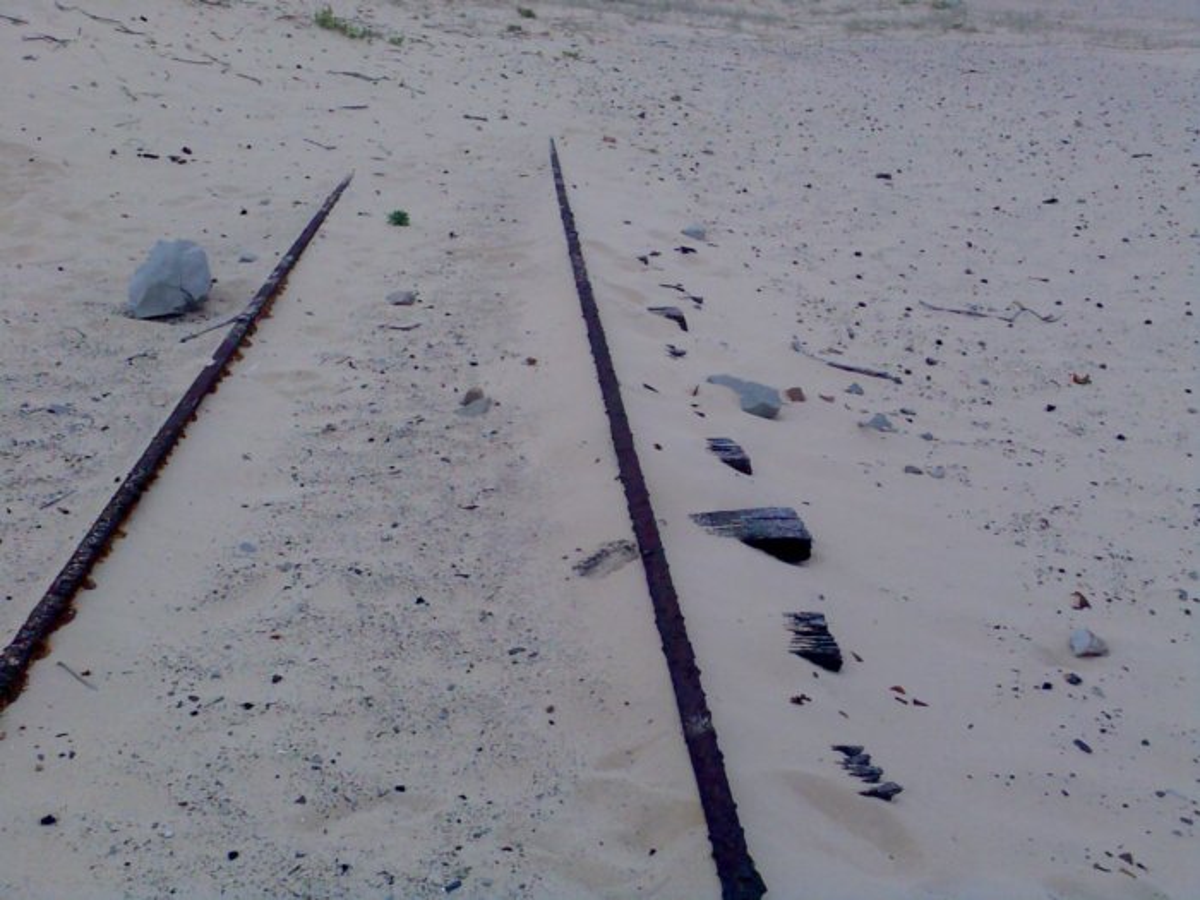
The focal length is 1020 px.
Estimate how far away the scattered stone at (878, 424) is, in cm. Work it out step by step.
Endpoints: (860, 422), (897, 430)
Physical size ≈ 17.7 cm
Apparent size = √((897 − 860)² + (430 − 422)²) = 38 px
Depth = focal length × physical size / apparent size = 1020 × 17.7 / 38 = 475.1 cm
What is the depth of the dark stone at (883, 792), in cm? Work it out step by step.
Endpoints: (858, 792), (903, 788)
Physical size ≈ 11.6 cm
Apparent size = √((903 − 858)² + (792 − 788)²) = 45 px
Depth = focal length × physical size / apparent size = 1020 × 11.6 / 45 = 262.9 cm
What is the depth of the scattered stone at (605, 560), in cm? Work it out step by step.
Endpoints: (575, 574), (636, 544)
Physical size ≈ 22.6 cm
Apparent size = √((636 − 575)² + (574 − 544)²) = 68 px
Depth = focal length × physical size / apparent size = 1020 × 22.6 / 68 = 339.0 cm
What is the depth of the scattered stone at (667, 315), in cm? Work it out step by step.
Endpoints: (648, 307), (688, 330)
Physical size ≈ 24.8 cm
Apparent size = √((688 − 648)² + (330 − 307)²) = 46 px
Depth = focal length × physical size / apparent size = 1020 × 24.8 / 46 = 549.9 cm
